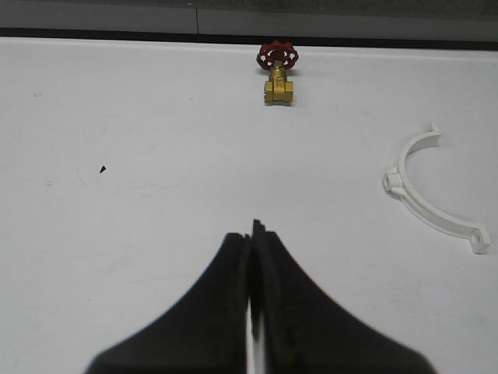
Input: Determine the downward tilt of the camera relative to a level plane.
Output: 54°
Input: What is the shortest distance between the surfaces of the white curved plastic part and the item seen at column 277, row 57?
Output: 13.6 centimetres
